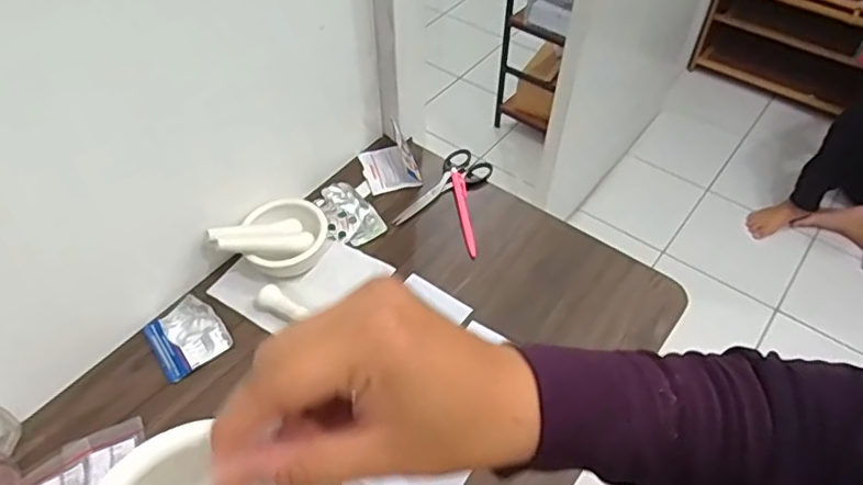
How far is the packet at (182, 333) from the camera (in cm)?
65.9
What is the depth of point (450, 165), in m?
0.78
